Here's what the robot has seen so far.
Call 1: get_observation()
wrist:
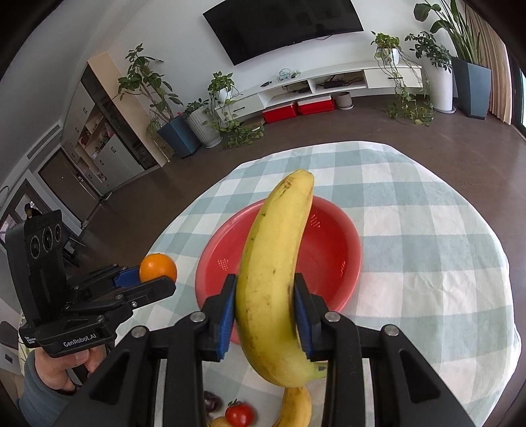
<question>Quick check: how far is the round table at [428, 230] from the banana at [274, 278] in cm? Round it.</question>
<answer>Approx. 24 cm</answer>
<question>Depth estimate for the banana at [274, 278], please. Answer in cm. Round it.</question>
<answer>Approx. 10 cm</answer>
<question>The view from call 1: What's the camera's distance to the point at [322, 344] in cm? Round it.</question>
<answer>Approx. 7 cm</answer>
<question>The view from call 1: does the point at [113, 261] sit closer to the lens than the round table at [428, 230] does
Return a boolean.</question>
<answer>False</answer>
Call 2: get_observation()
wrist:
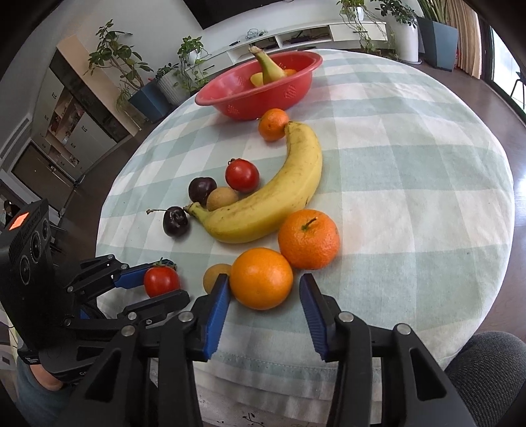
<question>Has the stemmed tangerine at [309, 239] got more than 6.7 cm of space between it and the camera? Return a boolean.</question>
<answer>True</answer>
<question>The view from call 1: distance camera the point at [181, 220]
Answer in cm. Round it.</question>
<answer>Approx. 45 cm</answer>
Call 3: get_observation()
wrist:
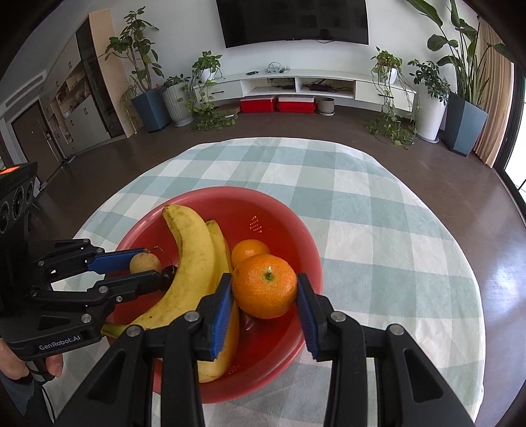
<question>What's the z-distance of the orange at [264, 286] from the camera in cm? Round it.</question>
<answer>Approx. 10 cm</answer>
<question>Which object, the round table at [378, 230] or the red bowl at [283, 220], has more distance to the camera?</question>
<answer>The round table</answer>
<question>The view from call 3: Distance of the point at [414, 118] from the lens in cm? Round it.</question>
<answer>Approx. 121 cm</answer>
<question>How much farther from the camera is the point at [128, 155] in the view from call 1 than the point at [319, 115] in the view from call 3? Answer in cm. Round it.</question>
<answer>115 cm</answer>
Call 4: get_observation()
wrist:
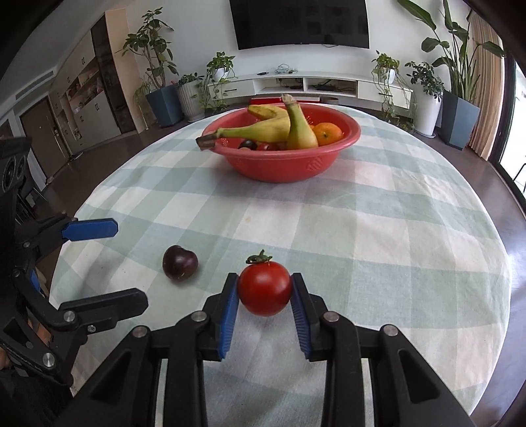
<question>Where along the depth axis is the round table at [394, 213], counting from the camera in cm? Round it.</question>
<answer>Approx. 17 cm</answer>
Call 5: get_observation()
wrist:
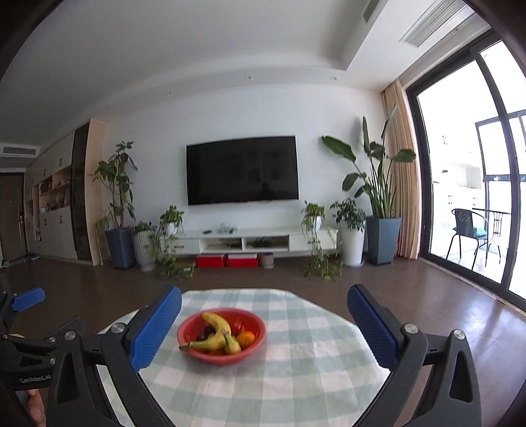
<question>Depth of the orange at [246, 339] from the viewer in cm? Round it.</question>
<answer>Approx. 37 cm</answer>
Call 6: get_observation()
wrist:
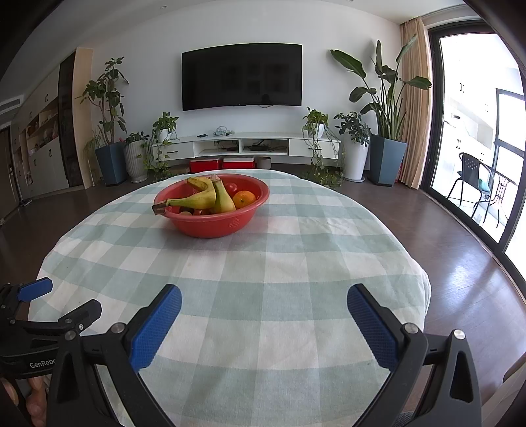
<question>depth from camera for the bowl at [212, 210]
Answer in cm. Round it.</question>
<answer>Approx. 28 cm</answer>
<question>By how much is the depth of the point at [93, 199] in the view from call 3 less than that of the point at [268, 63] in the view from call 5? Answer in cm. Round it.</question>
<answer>42 cm</answer>
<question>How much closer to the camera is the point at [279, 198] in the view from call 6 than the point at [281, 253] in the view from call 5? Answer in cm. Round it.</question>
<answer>210 cm</answer>
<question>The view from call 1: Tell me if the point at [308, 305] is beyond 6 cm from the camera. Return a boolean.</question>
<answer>True</answer>
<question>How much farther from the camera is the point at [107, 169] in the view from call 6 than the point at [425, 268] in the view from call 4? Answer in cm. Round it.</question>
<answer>176 cm</answer>
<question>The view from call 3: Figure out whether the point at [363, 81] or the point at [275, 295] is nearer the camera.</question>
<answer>The point at [275, 295]</answer>
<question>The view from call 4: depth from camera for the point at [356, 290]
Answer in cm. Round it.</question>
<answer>Approx. 13 cm</answer>
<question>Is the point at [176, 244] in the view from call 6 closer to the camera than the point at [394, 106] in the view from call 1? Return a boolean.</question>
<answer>True</answer>
